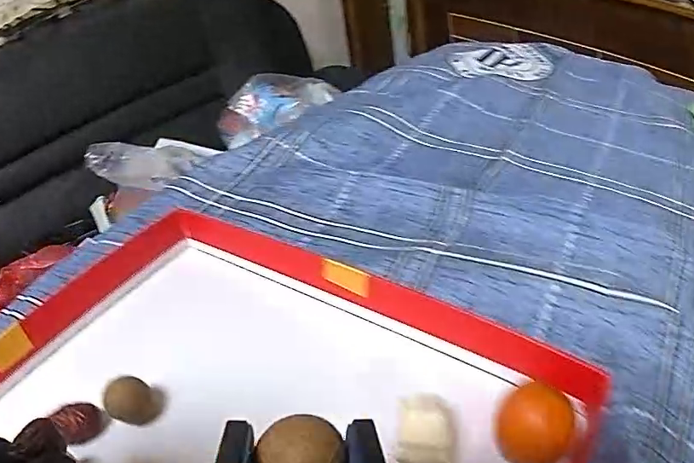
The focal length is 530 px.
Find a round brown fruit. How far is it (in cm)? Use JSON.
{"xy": [299, 459], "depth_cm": 10.5}
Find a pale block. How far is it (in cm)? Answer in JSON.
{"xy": [425, 431], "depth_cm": 18.9}
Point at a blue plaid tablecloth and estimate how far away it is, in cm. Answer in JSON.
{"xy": [685, 257], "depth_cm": 23.0}
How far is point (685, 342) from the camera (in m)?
0.20
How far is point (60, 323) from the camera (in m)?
0.27
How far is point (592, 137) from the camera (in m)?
0.38
